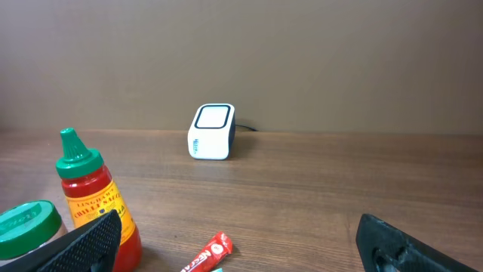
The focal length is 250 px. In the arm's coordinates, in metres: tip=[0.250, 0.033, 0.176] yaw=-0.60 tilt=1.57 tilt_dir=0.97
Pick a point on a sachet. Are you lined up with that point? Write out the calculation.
Sachet: pixel (205, 259)
Going straight down, the gripper lands: below the picture
Gap right in the picture ≈ -0.051 m
Gap up in the picture ≈ 0.126 m
Picture right, in the arm's axes = (cos(yaw), sin(yaw)) = (cos(-0.60), sin(-0.60)) = (0.825, -0.565)
Picture up, in the arm's axes = (-sin(yaw), cos(yaw)) = (0.565, 0.825)
Move = gap right × picture right + gap up × picture up = -0.051 × (0.825, -0.565) + 0.126 × (0.565, 0.825) = (0.029, 0.133) m
Target = tip + move = (0.250, 0.033) + (0.029, 0.133) = (0.279, 0.166) m
Distance to move = √(0.029² + 0.133²) = 0.136 m
Lined up (within 0.02 m)? 0.136 ≥ 0.02, so no
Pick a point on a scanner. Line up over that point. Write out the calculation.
Scanner: pixel (210, 131)
Going straight down, the gripper lands: below the picture
Gap right in the picture ≈ -0.073 m
Gap up in the picture ≈ 0.397 m
Picture right, in the arm's axes = (cos(yaw), sin(yaw)) = (cos(-0.60), sin(-0.60)) = (0.825, -0.565)
Picture up, in the arm's axes = (-sin(yaw), cos(yaw)) = (0.565, 0.825)
Move = gap right × picture right + gap up × picture up = -0.073 × (0.825, -0.565) + 0.397 × (0.565, 0.825) = (0.164, 0.369) m
Target = tip + move = (0.250, 0.033) + (0.164, 0.369) = (0.414, 0.402) m
Distance to move = √(0.164² + 0.369²) = 0.404 m
Lined up before moving (within 0.02 m)? 0.404 ≥ 0.02, so no
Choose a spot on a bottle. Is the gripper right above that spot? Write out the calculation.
Bottle: pixel (95, 200)
Going straight down, the gripper lands: below the picture
Gap right in the picture ≈ -0.151 m
Gap up in the picture ≈ 0.121 m
Picture right, in the arm's axes = (cos(yaw), sin(yaw)) = (cos(-0.60), sin(-0.60)) = (0.825, -0.565)
Picture up, in the arm's axes = (-sin(yaw), cos(yaw)) = (0.565, 0.825)
Move = gap right × picture right + gap up × picture up = -0.151 × (0.825, -0.565) + 0.121 × (0.565, 0.825) = (-0.056, 0.185) m
Target = tip + move = (0.250, 0.033) + (-0.056, 0.185) = (0.194, 0.218) m
Distance to move = √((-0.056)² + 0.185²) = 0.193 m
Lined up (within 0.02 m)? 0.193 ≥ 0.02, so no
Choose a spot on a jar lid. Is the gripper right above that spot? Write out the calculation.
Jar lid: pixel (27, 222)
Going straight down, the gripper lands: below the picture
Gap right in the picture ≈ -0.238 m
Gap up in the picture ≈ 0.126 m
Picture right, in the arm's axes = (cos(yaw), sin(yaw)) = (cos(-0.60), sin(-0.60)) = (0.825, -0.565)
Picture up, in the arm's axes = (-sin(yaw), cos(yaw)) = (0.565, 0.825)
Move = gap right × picture right + gap up × picture up = -0.238 × (0.825, -0.565) + 0.126 × (0.565, 0.825) = (-0.125, 0.238) m
Target = tip + move = (0.250, 0.033) + (-0.125, 0.238) = (0.125, 0.271) m
Distance to move = √((-0.125)² + 0.238²) = 0.269 m
Lined up (within 0.02 m)? 0.269 ≥ 0.02, so no
